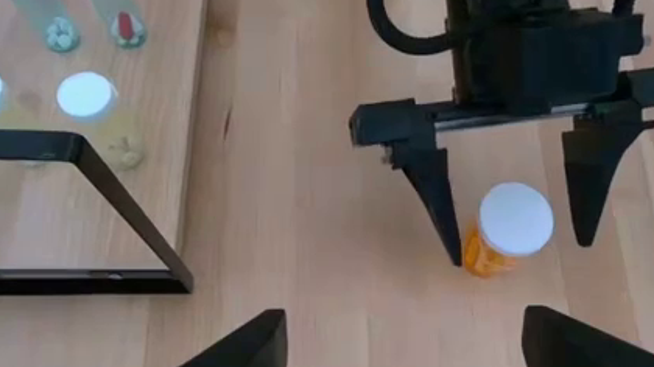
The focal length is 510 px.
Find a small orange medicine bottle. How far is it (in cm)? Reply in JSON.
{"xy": [509, 234], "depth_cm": 29.5}
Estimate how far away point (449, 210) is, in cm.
28.6
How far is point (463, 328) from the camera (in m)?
0.34
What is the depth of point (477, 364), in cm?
33.5
